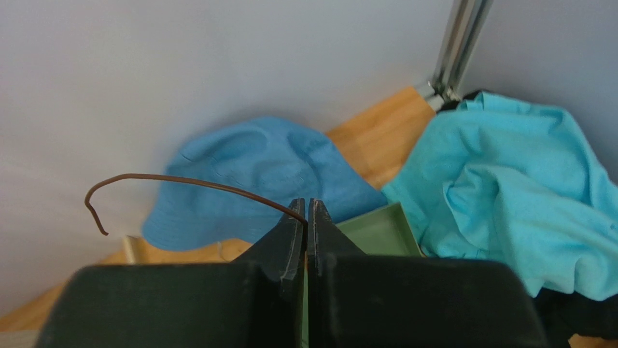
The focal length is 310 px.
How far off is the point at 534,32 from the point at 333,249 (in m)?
0.365

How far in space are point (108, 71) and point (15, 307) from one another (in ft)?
1.456

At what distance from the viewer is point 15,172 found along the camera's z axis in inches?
10.74

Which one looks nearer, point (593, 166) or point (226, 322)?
point (226, 322)

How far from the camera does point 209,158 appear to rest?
33.5cm

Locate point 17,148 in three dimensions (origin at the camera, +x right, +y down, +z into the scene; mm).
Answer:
(-238, -21, 255)

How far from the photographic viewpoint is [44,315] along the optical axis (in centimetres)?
44.7

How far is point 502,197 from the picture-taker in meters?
0.274

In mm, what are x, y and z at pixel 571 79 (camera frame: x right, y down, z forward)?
(265, -93, 306)

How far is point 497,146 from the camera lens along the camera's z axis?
1.018 ft

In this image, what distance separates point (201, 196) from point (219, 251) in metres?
0.103

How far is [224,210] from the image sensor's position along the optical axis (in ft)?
1.253

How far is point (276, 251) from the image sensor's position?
86mm

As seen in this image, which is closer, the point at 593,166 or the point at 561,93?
the point at 593,166

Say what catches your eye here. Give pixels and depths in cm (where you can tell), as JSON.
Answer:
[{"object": "blue hat", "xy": [268, 170], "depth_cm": 32.7}, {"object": "teal cloth", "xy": [508, 195], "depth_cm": 27.1}, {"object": "thin brown wire", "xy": [181, 180]}]

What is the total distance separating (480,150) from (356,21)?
0.629 feet

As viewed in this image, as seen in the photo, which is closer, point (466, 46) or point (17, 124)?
point (17, 124)

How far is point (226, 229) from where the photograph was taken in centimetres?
40.3
